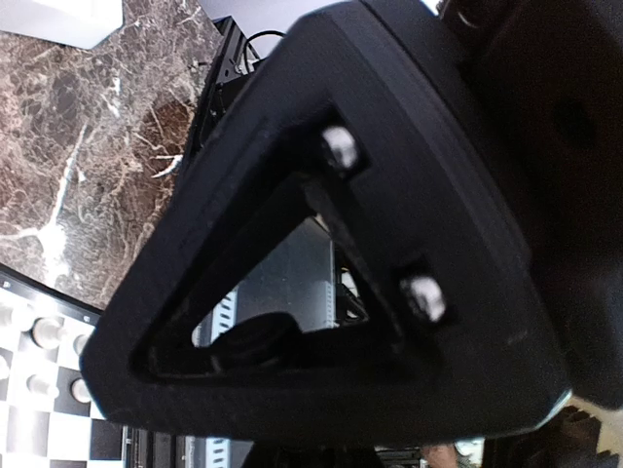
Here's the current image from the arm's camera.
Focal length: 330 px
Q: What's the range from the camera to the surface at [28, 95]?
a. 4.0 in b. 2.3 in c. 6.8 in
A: c
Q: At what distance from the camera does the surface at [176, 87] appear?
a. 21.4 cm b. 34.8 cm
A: b
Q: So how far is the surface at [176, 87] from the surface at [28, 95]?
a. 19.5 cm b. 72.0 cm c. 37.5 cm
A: a
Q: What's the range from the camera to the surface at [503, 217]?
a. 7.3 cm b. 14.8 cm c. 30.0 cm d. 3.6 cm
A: d
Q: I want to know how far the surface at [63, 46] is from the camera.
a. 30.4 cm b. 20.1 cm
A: b
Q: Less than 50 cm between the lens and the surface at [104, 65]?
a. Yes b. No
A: a
